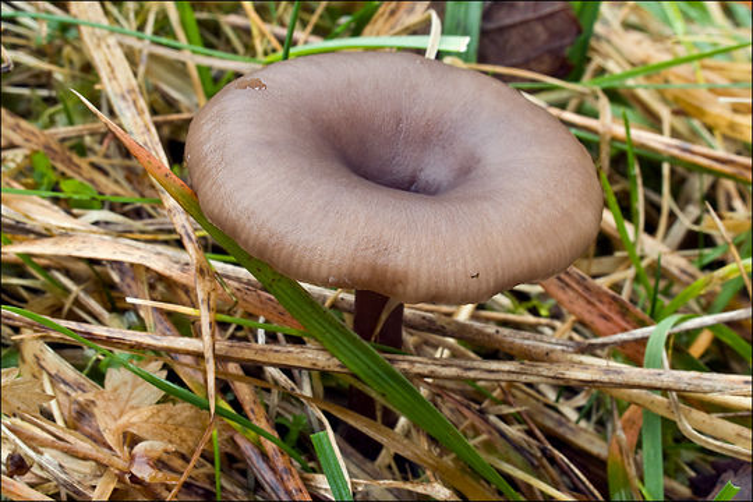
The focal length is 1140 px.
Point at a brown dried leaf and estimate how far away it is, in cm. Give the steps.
Pixel: (598, 308)
Opposite edges: (554, 276), (644, 342)
Size in pixels = √((644 - 554)² + (342 - 276)²) = 112 px
Actual size ≈ 1.7 cm
Distance from the camera = focal length · actual size / size in pixels = 1140 · 1.7 / 112 = 17.3 cm
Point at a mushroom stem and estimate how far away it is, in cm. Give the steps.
Pixel: (386, 333)
Opposite edges: (364, 455), (379, 294)
Size in pixels = √((379 - 364)² + (455 - 294)²) = 162 px
Actual size ≈ 2.1 cm
Distance from the camera = focal length · actual size / size in pixels = 1140 · 2.1 / 162 = 14.8 cm
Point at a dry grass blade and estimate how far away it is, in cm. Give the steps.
Pixel: (421, 363)
Opposite edges: (3, 318), (750, 391)
Size in pixels = √((750 - 3)² + (391 - 318)²) = 751 px
Actual size ≈ 10.0 cm
Distance from the camera = focal length · actual size / size in pixels = 1140 · 10.0 / 751 = 15.2 cm
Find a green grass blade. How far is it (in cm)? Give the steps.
Pixel: (374, 45)
Opposite edges: (265, 57), (467, 39)
Size in pixels = √((467 - 265)² + (57 - 39)²) = 203 px
Actual size ≈ 3.0 cm
Distance from the camera = focal length · actual size / size in pixels = 1140 · 3.0 / 203 = 16.8 cm
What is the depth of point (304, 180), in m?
0.129
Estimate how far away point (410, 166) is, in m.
0.152
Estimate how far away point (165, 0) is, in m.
0.203
